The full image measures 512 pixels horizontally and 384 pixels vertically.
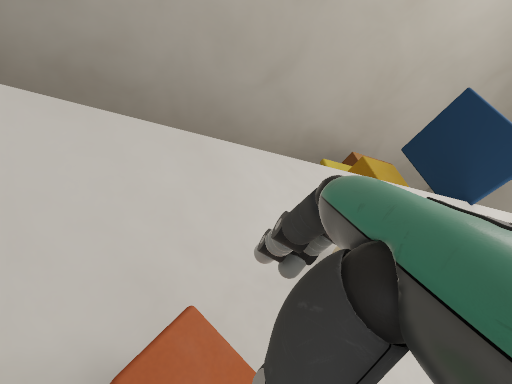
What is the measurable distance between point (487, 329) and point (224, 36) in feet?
5.430

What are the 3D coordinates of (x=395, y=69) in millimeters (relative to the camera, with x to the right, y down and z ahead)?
(873, -767, 1939)

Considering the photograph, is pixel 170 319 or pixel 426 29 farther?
pixel 426 29

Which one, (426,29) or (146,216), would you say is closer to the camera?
(146,216)

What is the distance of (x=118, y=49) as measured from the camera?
1425 mm

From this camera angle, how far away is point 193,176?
0.599 m

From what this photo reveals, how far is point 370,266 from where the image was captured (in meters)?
0.089

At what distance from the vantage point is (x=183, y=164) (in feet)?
1.992

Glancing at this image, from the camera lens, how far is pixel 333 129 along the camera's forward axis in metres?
2.214

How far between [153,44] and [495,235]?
1632 mm

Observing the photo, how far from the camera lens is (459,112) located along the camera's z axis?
4.843 feet

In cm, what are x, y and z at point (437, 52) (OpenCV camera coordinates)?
(112.6, -86.6, 192.2)

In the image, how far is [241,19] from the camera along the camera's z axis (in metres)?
1.465

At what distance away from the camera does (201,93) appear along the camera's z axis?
171.4 centimetres

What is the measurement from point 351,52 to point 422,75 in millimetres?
618

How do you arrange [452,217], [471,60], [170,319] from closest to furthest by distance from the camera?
1. [452,217]
2. [170,319]
3. [471,60]

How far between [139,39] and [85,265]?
133.1cm

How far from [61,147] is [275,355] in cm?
51.2

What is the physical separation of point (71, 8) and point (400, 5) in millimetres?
1564

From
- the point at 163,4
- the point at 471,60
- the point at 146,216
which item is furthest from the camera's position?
the point at 471,60

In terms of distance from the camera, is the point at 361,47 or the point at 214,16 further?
the point at 361,47

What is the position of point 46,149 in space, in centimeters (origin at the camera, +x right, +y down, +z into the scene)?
(-32.0, -6.5, 47.3)

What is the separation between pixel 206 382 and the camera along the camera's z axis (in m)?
0.282
